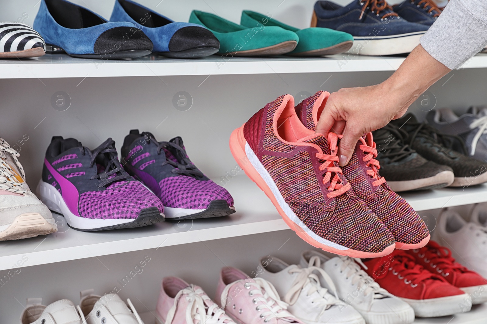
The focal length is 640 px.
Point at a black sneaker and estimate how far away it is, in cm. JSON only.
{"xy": [407, 162], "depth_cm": 110.2}
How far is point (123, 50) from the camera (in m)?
0.855
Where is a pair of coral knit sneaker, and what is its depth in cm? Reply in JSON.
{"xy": [323, 183], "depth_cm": 86.5}
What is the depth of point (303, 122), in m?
0.902
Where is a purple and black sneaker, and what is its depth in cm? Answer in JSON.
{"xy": [94, 188], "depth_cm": 89.3}
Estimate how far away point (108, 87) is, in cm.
107.4
